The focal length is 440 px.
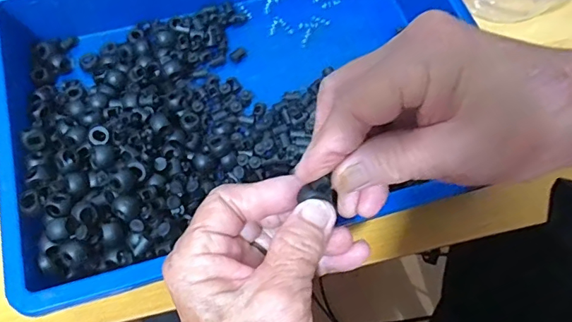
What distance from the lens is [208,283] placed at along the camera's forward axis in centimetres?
21.0

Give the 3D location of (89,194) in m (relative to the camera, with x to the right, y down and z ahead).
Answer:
(-0.133, 0.022, 0.288)

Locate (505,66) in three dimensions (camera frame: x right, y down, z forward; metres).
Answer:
(0.085, -0.038, 0.185)

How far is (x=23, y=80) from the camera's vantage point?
0.331 metres

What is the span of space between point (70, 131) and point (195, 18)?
0.491 ft

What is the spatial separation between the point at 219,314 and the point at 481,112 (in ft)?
0.464

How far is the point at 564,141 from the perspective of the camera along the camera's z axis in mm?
189

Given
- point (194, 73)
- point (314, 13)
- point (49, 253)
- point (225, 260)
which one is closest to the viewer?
point (225, 260)

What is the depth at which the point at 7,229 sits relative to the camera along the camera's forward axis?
0.854 feet

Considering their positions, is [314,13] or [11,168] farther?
[314,13]

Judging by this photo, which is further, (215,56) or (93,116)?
(215,56)

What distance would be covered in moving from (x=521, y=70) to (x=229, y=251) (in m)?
0.152

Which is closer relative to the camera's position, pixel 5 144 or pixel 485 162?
pixel 485 162

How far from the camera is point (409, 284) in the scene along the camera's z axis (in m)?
0.859

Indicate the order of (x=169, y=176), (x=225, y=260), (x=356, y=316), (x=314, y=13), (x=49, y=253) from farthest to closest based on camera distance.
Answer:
(x=356, y=316), (x=314, y=13), (x=169, y=176), (x=49, y=253), (x=225, y=260)

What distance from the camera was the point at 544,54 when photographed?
189mm

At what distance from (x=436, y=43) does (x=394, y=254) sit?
20.8 cm

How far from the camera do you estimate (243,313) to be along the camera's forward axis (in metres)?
0.201

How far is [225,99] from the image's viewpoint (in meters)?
0.365

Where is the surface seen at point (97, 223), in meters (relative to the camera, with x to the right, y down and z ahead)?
(-0.121, 0.040, 0.274)

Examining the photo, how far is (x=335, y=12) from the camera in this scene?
16.49 inches

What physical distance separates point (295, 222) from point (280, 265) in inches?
0.99
